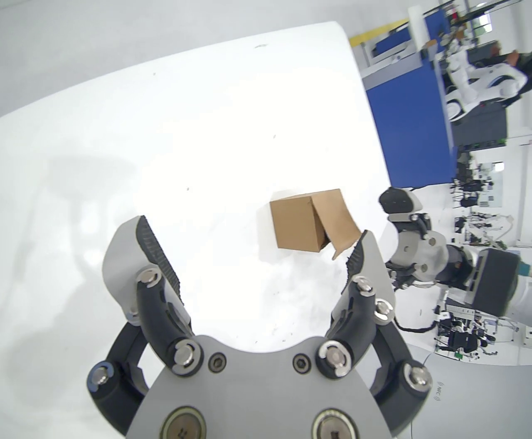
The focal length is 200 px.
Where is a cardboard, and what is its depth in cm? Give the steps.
Location: (307, 221)
Opposite edges: (275, 234), (353, 220)
Size in the image = √((353 − 275)² + (234 − 220)²) = 79 px
Physical size ≈ 12.1 cm
Depth = focal length × physical size ÷ size in the image = 200 × 12.1 ÷ 79 = 30.6 cm
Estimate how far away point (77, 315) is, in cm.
17.3
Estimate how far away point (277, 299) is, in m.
0.338
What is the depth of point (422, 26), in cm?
161.3
